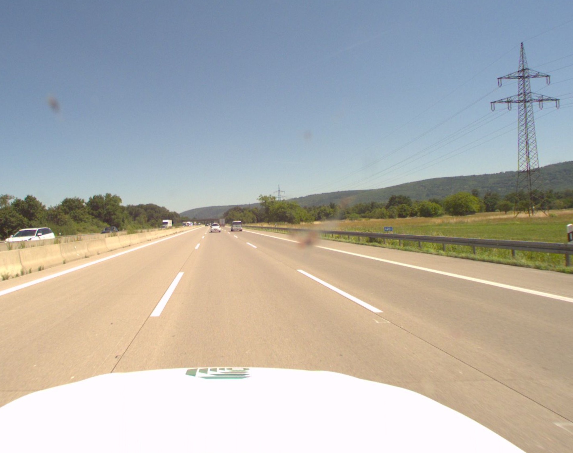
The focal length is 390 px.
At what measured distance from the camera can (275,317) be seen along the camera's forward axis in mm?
6391

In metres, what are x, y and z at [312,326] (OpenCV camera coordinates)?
(0.32, 1.43, 5.91)

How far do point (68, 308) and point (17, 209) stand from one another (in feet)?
236

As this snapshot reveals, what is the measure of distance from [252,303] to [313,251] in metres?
13.3

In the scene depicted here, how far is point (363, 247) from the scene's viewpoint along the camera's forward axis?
2357 centimetres

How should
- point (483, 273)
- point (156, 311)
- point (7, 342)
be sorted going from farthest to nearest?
point (483, 273), point (156, 311), point (7, 342)

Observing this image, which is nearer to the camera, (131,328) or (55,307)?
(131,328)

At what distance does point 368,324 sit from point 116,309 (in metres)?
4.30

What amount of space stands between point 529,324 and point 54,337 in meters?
6.69

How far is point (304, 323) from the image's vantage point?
5.98 m

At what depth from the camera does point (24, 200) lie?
210 ft

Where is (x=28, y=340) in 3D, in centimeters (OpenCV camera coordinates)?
(-348, 153, 475)

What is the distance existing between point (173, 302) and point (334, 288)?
3.70 m

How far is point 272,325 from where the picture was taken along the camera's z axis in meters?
5.88

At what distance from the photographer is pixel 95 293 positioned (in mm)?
8201

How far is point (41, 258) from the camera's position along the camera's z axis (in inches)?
514

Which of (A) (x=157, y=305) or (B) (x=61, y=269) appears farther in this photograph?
(B) (x=61, y=269)

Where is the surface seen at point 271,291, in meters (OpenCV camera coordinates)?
(-0.40, 1.41, 8.75)

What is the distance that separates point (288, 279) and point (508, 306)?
4815 millimetres

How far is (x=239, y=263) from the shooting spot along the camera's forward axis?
1480cm

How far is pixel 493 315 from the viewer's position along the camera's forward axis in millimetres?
6878

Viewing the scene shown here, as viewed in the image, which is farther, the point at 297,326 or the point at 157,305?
the point at 157,305

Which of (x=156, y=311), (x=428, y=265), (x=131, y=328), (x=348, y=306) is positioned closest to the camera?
(x=131, y=328)
